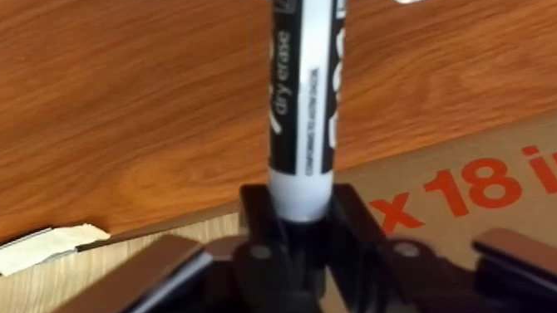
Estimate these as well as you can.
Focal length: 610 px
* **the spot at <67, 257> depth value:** 35.5cm
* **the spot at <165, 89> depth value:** 28.1cm
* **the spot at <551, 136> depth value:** 32.3cm
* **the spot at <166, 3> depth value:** 25.0cm
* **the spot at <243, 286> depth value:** 11.3cm
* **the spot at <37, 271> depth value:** 35.8cm
